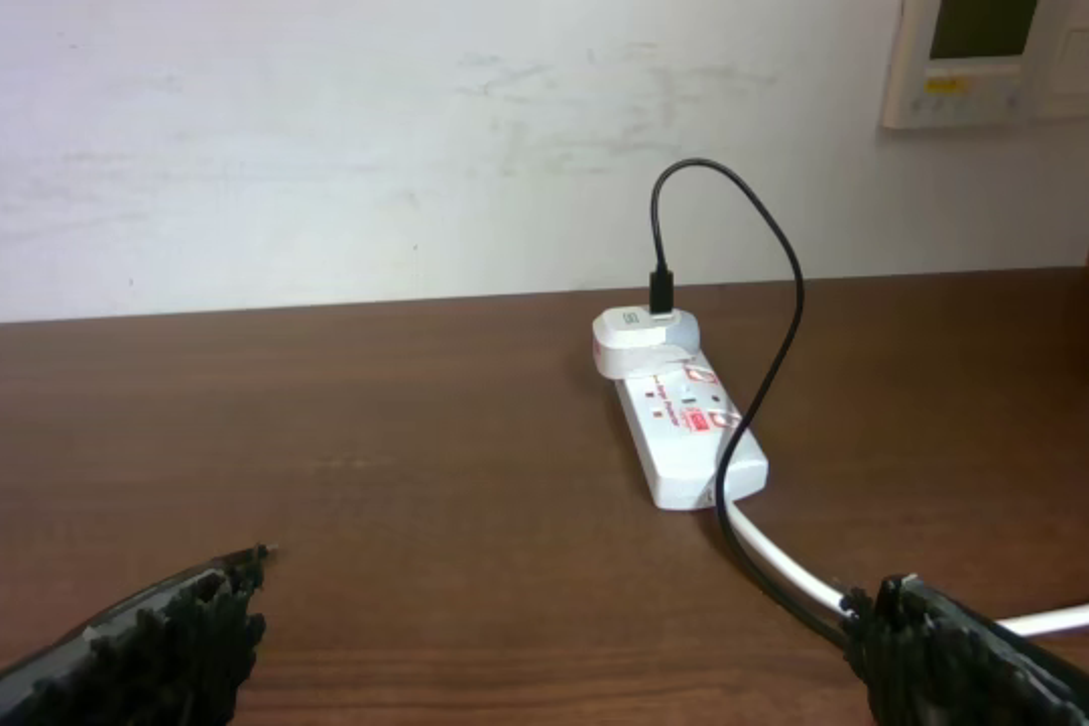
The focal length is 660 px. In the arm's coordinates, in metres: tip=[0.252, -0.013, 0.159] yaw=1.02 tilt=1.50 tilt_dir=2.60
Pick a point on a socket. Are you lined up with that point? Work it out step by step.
Socket: pixel (680, 422)
Where the gripper would land, going straight down: below the image
Error right in the image ≈ 0.060 m
Error up in the image ≈ 0.255 m
Image right, in the arm's axes = (cos(yaw), sin(yaw)) = (cos(1.02), sin(1.02)) = (0.523, 0.852)
Image up, in the arm's axes = (-sin(yaw), cos(yaw)) = (-0.852, 0.523)
Move = error right × image right + error up × image up = 0.060 × (0.523, 0.852) + 0.255 × (-0.852, 0.523) = (-0.186, 0.184) m
Goal = tip + move = (0.252, -0.013) + (-0.186, 0.184) = (0.066, 0.171) m
Length of the move = √((-0.186)² + 0.184²) = 0.262 m
Lined up (within 0.02 m)? 0.262 ≥ 0.02, so no
